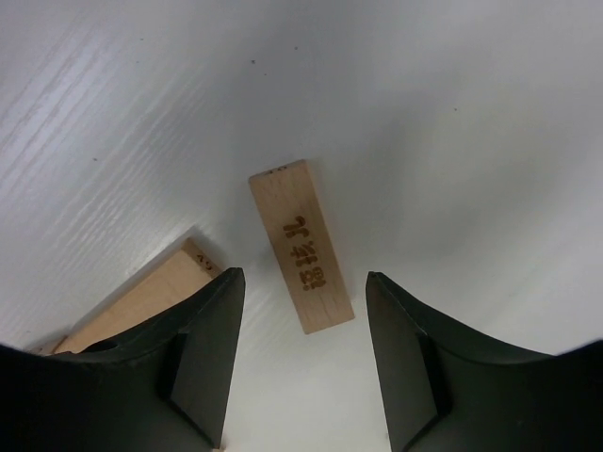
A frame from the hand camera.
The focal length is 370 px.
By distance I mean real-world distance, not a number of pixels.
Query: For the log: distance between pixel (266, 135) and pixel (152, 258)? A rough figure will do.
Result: Just about 72mm.
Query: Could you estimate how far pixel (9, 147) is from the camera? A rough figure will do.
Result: Somewhere near 140mm.
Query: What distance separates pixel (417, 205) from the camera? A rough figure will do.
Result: The depth is 167mm.
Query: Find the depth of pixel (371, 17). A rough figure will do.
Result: The camera is 141mm from pixel (371, 17).
